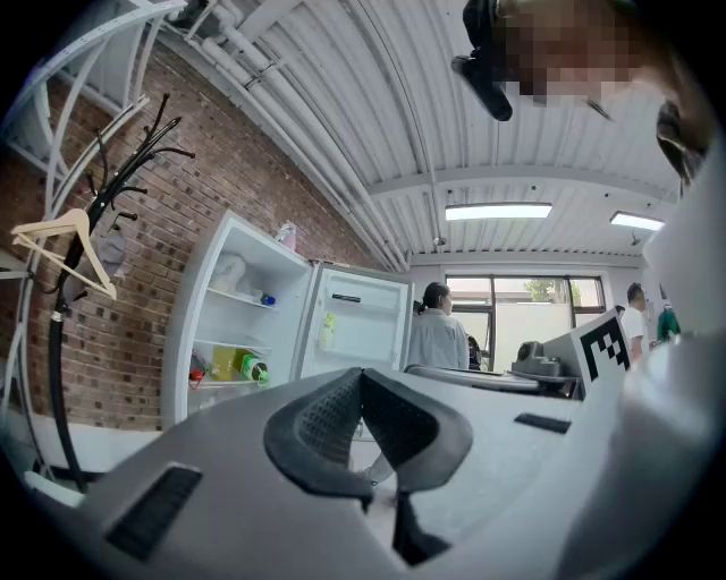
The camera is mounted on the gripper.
| closest between pixel [356, 136] and pixel [504, 269] | pixel [356, 136] |
| distance from camera to pixel [436, 291] | 1.06 m |
| pixel [293, 295] vs pixel [321, 190] nearer | pixel [293, 295] |
| depth to pixel [359, 135] | 1.33 m |
| camera-to-pixel [430, 163] distance | 1.35 m |
